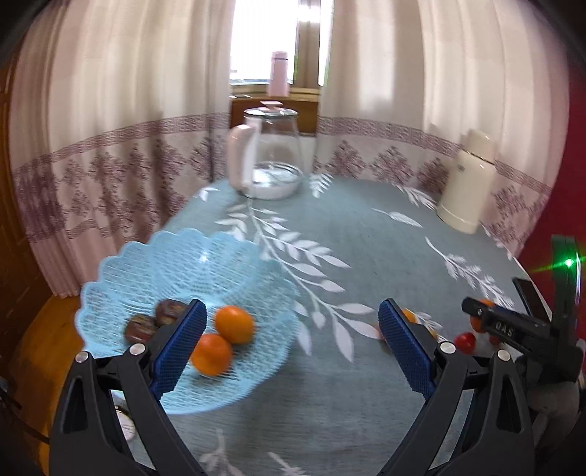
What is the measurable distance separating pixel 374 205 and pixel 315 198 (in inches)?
5.26

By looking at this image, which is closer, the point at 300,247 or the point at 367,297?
the point at 367,297

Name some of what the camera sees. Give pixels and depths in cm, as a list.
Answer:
- blue basket [121,271]: 20.2 cm

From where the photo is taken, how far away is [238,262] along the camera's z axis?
26.5 cm

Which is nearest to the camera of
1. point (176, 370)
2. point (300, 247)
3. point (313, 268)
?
point (176, 370)

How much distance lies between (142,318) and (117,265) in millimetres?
74

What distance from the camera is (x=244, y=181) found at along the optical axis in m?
0.454

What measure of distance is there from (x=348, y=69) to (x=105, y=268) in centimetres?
67.9

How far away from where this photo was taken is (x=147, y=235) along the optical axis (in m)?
0.769

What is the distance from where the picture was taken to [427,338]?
0.239 ft

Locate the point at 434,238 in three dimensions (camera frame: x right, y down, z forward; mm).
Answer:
(286, -3, 385)

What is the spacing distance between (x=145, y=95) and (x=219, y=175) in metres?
0.380

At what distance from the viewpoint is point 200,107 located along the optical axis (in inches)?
20.98

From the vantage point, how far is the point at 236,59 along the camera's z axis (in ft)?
2.044

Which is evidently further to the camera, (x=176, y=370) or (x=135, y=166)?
(x=135, y=166)

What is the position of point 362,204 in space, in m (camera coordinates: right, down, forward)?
(0.158, -0.078, 0.477)

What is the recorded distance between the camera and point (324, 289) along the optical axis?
279 millimetres

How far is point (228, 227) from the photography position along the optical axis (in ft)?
1.212
